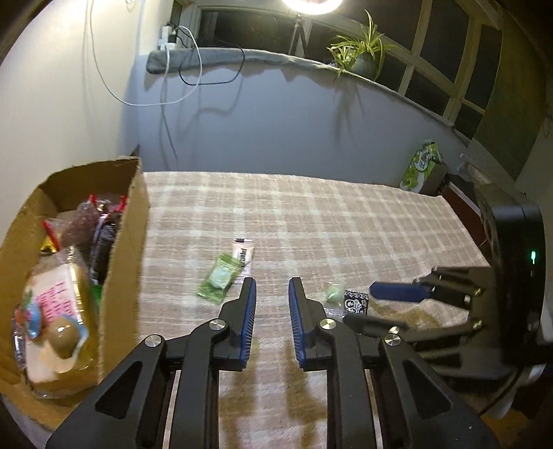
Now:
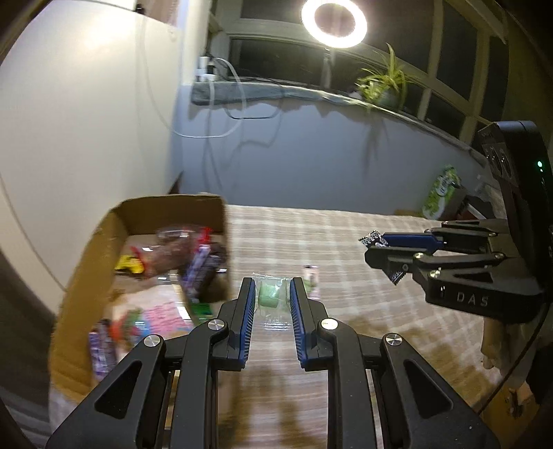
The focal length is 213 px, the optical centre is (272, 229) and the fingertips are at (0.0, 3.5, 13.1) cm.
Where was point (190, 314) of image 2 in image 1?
[83, 298]
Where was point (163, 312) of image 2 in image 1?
[55, 295]
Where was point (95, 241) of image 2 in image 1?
[20, 220]
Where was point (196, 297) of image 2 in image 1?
[95, 278]
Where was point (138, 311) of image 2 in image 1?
[30, 293]
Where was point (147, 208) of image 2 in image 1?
[72, 181]
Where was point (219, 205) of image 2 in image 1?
[134, 169]
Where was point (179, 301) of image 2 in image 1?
[71, 282]
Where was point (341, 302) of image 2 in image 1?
[281, 288]
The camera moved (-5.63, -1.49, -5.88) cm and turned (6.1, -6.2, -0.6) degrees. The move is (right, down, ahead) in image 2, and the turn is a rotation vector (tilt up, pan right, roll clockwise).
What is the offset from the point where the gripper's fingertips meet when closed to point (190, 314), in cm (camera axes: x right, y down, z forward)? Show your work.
Match in image 1: (83, 298)
Lens distortion: too large to triangulate
Estimated depth: about 17.0 cm
Right of the camera: about -7.4 cm
Down from the camera: about 7.7 cm
Offset = (right, down, depth) - fingertips = (-7.4, 7.7, 17.0) - (0.0, 3.5, 13.1) = (-7.4, 4.2, 3.9) cm
Would the fingertips close on that exact spot? no
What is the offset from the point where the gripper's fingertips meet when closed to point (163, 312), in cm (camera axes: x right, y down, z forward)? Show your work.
Match in image 1: (55, 295)
Lens distortion: too large to triangulate
Estimated depth: about 15.7 cm
Right of the camera: about -9.5 cm
Down from the camera: about 7.2 cm
Offset = (right, down, depth) - fingertips = (-9.5, 7.2, 15.7) - (0.0, 3.5, 13.1) = (-9.5, 3.7, 2.6) cm
Would the fingertips close on that exact spot? no
